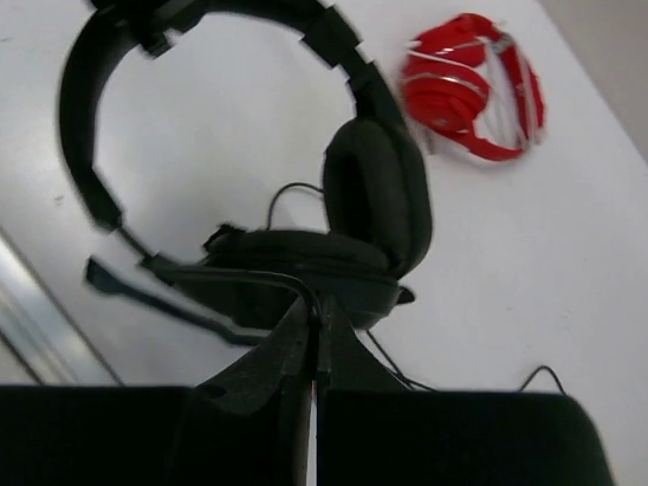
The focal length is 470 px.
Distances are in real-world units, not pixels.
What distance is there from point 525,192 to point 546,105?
5.43 inches

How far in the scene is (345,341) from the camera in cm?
10.1

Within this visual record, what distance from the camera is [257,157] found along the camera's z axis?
438 mm

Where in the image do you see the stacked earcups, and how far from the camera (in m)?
(374,202), 0.238 m

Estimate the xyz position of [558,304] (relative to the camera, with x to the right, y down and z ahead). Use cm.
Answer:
(27.7, 7.3, 53.6)

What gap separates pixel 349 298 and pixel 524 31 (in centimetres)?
57.7

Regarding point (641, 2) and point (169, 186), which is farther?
point (641, 2)

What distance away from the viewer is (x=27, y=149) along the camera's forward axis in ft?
1.21

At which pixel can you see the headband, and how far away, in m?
(79, 97), 0.194 m

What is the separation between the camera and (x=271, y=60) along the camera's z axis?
465 mm

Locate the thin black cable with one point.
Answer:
(250, 276)

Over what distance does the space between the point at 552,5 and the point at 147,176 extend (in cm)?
59.3

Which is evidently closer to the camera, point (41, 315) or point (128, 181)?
point (41, 315)

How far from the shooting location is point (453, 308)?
482 mm

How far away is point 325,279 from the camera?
19.8cm

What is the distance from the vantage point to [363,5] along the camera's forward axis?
0.52 m

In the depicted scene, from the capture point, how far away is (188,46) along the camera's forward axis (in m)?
0.44

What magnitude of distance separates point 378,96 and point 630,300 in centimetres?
51.9

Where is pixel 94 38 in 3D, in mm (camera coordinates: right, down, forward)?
(-93, -82, 188)

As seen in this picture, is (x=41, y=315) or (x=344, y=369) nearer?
(x=344, y=369)
